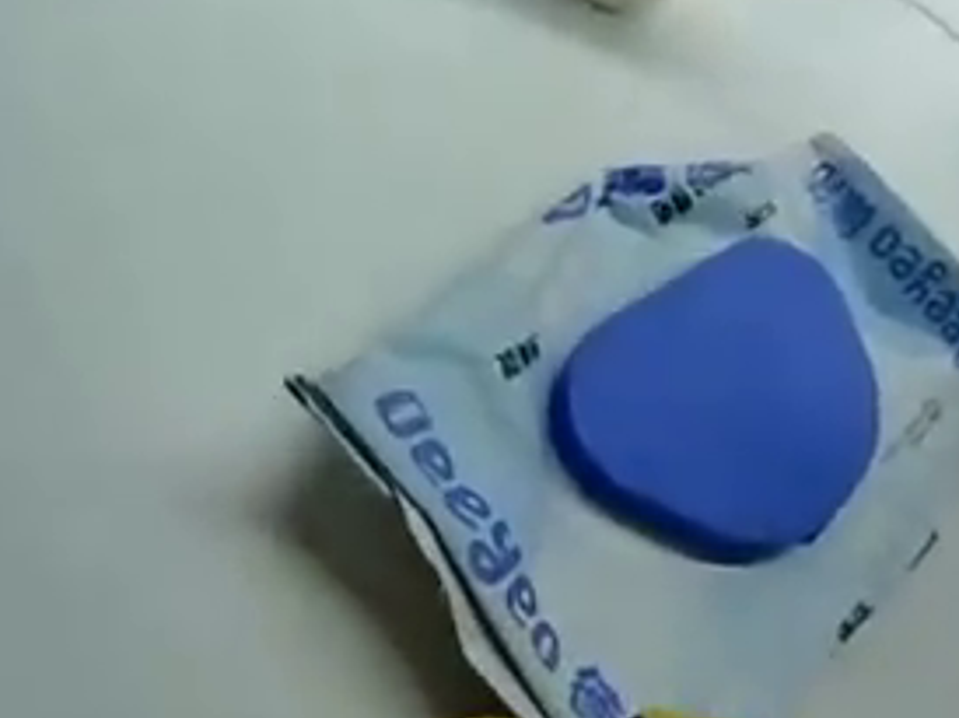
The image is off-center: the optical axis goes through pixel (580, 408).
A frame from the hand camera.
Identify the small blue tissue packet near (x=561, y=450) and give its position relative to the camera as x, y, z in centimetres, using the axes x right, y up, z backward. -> (-0.4, -1.3, -16.0)
